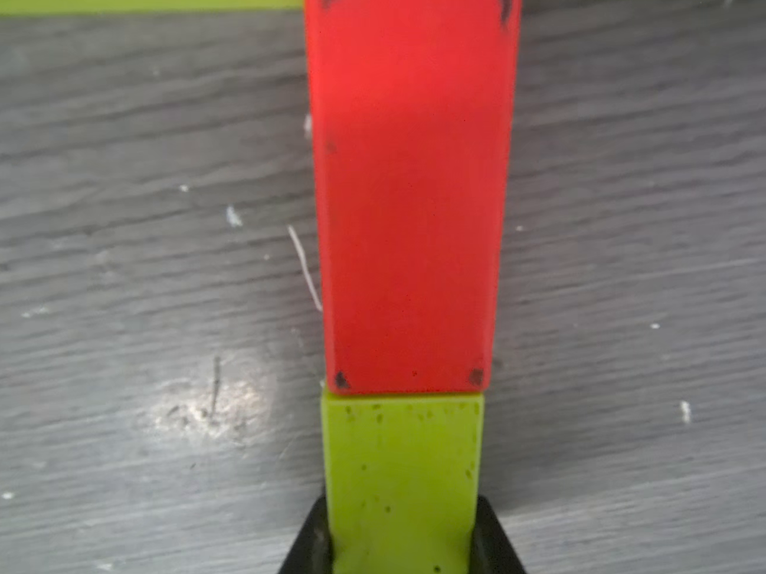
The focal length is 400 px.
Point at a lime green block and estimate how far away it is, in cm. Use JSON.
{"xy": [400, 442], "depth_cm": 7.1}
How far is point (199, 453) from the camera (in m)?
0.089
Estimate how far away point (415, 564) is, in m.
0.078
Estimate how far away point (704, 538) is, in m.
0.103
